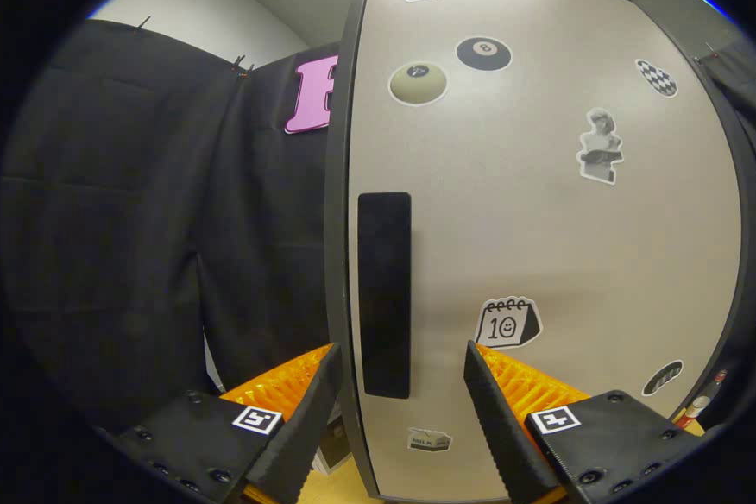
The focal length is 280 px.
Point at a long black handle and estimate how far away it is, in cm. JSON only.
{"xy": [385, 293], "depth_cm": 15.4}
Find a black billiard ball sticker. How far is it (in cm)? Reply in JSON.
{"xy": [484, 53], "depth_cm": 16.9}
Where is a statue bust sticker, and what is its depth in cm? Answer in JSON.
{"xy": [601, 147], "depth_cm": 15.5}
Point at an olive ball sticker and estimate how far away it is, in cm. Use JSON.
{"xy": [418, 82], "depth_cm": 18.1}
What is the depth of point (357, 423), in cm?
19.9
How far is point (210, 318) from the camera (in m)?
0.84
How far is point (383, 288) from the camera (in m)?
0.15
